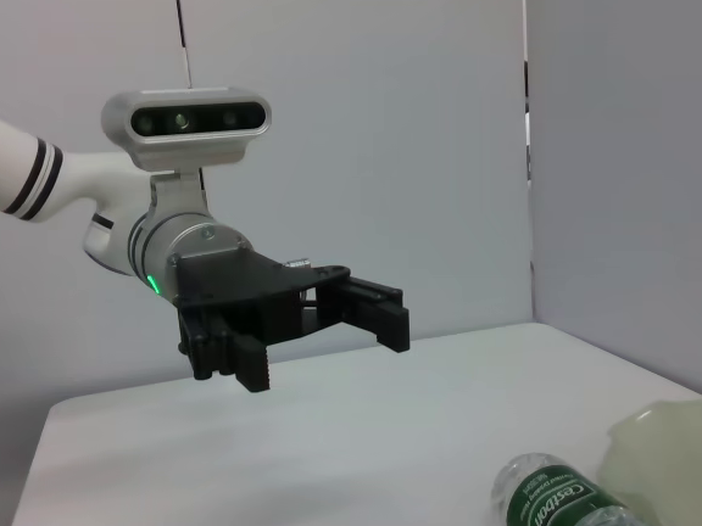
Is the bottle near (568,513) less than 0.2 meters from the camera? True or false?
false
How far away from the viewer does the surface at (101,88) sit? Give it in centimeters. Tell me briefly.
From where the picture was taken, the surface at (101,88) is about 78.5 centimeters away.
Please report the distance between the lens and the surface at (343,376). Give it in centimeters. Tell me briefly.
From the lens, the surface at (343,376) is about 80.6 centimeters away.
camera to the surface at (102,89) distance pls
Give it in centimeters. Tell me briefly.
The range from the camera to the surface at (102,89) is 78.5 centimeters.
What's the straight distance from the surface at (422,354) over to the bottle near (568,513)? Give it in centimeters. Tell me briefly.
The surface at (422,354) and the bottle near (568,513) sit about 48.2 centimeters from each other.
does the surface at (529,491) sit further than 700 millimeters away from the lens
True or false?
false
